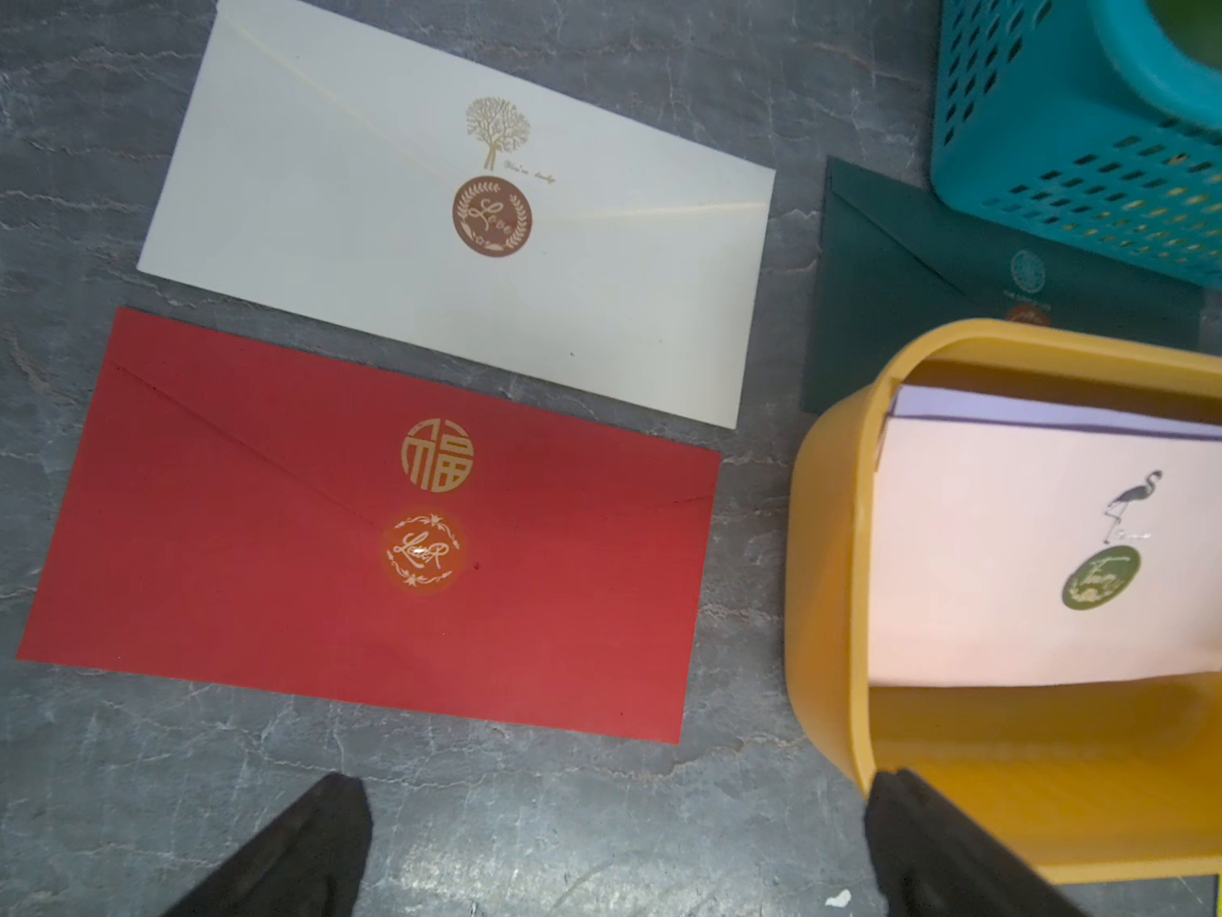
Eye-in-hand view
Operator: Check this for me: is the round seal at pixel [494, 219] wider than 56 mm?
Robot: No
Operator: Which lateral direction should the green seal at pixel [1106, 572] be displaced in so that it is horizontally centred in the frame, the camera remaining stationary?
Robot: Left
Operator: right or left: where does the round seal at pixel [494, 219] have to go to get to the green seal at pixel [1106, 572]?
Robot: Right
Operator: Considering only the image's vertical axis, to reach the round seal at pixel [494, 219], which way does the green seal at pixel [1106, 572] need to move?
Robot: Up
